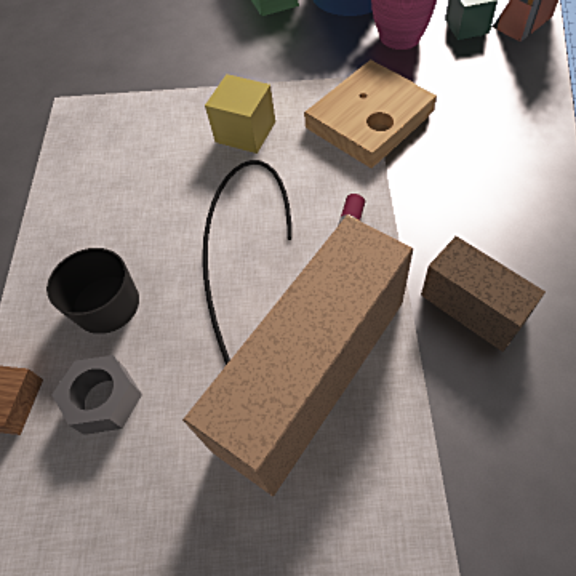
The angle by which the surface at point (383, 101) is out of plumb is 90 deg.
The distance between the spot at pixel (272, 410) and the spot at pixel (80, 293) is 18.5 cm.
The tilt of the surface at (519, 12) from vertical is 1 deg.
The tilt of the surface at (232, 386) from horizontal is 0 deg.
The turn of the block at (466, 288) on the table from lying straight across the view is 43 deg.
